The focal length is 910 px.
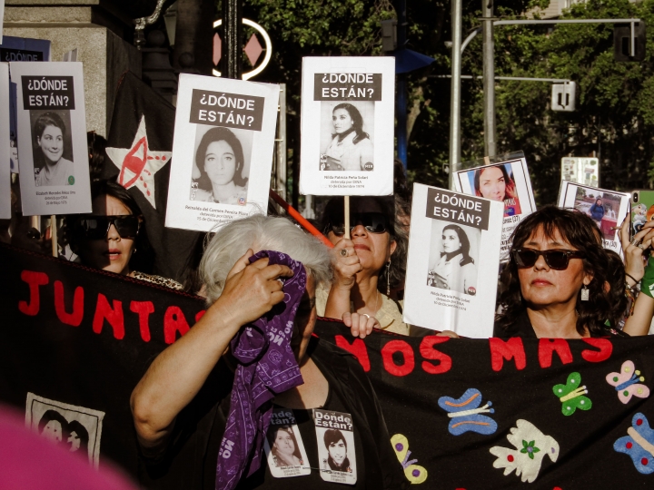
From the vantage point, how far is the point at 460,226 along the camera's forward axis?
3578mm

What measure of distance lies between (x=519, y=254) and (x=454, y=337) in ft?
1.50

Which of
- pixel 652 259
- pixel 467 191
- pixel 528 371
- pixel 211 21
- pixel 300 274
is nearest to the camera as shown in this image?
pixel 300 274

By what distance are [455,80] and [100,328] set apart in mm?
16515

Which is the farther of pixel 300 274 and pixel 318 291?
pixel 318 291

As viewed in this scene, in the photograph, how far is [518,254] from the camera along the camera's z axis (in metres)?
3.47

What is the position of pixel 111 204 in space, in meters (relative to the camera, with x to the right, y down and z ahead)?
(-0.95, -0.18, 4.02)

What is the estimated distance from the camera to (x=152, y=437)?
203 cm

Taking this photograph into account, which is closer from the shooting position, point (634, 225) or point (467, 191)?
point (467, 191)

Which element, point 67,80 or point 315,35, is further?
point 315,35

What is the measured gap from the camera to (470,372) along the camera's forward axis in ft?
10.1

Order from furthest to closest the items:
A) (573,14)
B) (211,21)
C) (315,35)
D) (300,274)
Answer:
(573,14) → (315,35) → (211,21) → (300,274)

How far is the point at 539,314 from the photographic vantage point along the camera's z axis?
3.51m

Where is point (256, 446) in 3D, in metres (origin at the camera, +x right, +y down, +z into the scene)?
(-0.16, 0.47, 2.13)

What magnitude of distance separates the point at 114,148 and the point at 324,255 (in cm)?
253

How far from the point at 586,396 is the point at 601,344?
19 cm

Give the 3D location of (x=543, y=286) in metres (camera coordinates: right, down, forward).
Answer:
(0.81, 0.16, 3.42)

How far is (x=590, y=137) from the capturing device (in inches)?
1818

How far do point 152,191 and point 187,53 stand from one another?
3.59 metres

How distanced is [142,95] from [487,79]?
14.9 m

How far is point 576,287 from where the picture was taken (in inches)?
137

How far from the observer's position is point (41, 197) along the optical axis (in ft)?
12.1

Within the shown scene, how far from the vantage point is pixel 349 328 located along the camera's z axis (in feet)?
10.2
